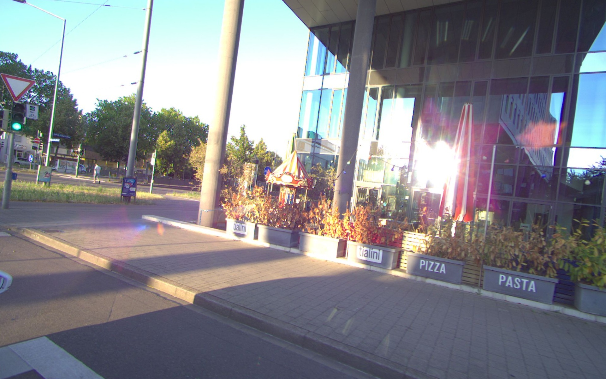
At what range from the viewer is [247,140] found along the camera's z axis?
29.8m

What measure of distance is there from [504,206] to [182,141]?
63.5 meters

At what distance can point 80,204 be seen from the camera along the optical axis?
12.9m

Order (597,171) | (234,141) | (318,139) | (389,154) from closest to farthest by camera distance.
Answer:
(597,171) < (389,154) < (318,139) < (234,141)

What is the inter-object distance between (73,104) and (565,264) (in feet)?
199

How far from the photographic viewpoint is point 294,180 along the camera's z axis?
9.84 m

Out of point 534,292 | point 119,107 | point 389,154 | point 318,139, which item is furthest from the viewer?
point 119,107

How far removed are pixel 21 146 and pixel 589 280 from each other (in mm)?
96877

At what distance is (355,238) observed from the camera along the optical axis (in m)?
7.24

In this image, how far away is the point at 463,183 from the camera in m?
8.96

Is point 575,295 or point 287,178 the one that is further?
point 287,178

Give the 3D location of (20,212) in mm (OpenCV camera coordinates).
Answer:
(-8433, 412, 9248)

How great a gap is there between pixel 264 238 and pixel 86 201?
1029 cm

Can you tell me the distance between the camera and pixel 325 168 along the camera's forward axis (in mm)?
12128

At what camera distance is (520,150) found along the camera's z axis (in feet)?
40.9

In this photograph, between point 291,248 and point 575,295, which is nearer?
point 575,295

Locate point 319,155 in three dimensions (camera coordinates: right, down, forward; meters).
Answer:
(0.83, -2.29, 17.53)

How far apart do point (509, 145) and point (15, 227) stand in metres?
16.2

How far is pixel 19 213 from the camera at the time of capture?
9.27 metres

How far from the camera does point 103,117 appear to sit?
59.5m

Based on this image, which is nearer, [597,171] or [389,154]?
[597,171]

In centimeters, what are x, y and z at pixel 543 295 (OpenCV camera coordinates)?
(385, 150, 500)

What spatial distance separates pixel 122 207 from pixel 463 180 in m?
13.3
